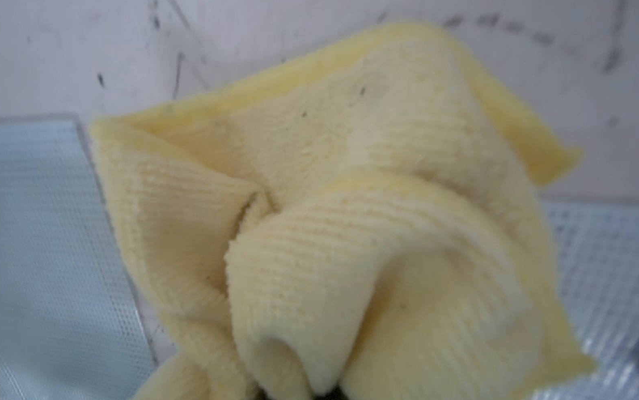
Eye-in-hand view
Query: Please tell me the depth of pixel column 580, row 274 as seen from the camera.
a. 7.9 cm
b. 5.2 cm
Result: a.
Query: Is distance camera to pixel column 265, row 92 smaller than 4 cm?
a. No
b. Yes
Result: a.
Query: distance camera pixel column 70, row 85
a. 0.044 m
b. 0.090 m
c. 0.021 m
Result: b.
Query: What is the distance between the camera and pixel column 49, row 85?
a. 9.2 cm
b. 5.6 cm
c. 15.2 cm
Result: a.
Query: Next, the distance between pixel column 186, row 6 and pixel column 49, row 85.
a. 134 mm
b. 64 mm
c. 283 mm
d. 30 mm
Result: b.
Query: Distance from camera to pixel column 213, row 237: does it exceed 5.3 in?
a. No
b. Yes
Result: a.
